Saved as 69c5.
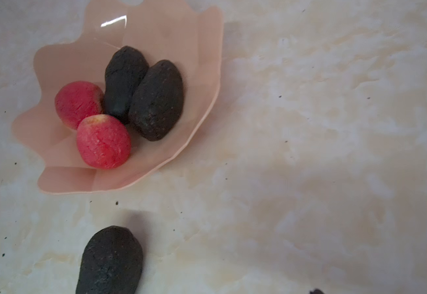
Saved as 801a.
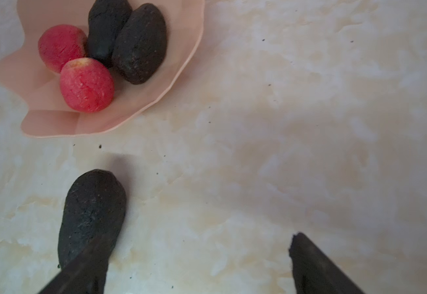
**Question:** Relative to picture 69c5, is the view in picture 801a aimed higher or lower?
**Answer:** Lower.

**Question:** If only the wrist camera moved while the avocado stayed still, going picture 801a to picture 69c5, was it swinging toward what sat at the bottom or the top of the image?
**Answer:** The top.

